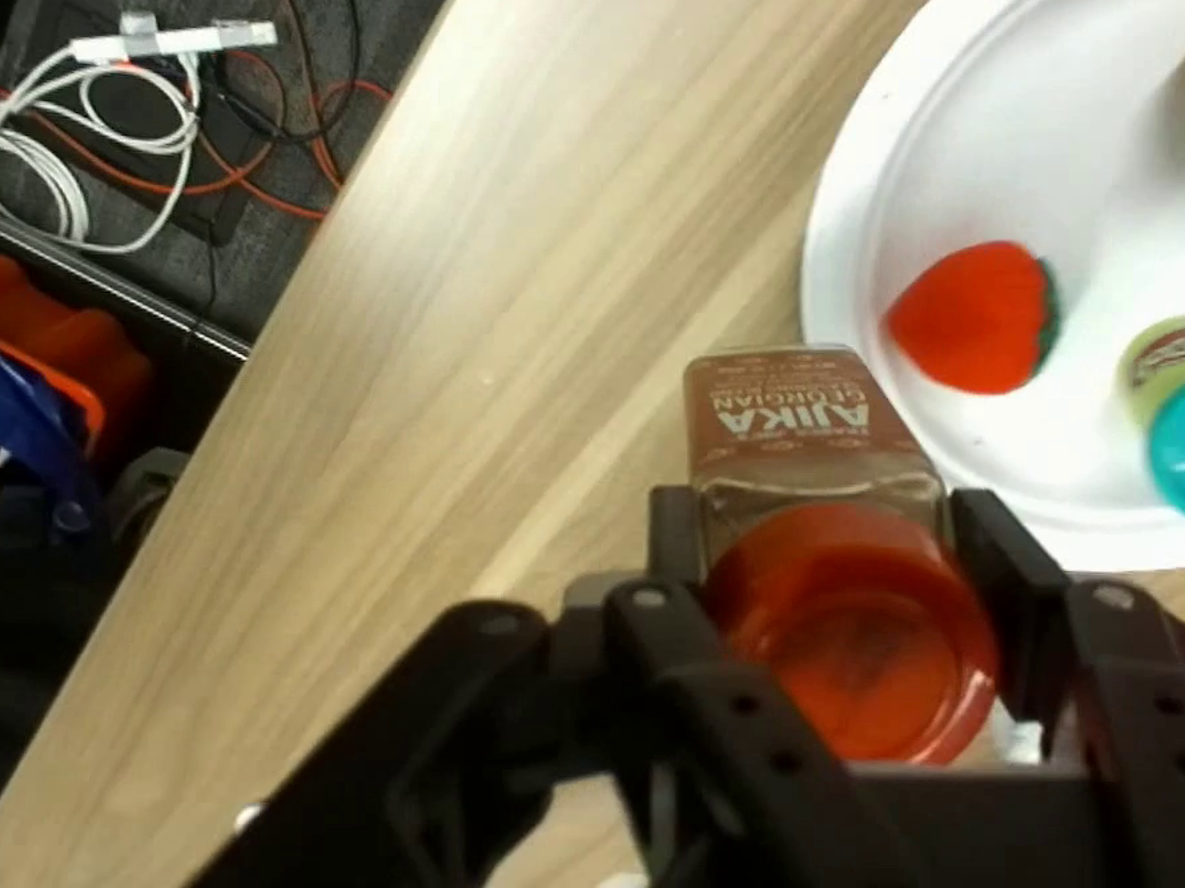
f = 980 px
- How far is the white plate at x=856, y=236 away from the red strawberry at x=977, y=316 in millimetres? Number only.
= 47
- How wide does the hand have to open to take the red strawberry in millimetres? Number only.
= 50
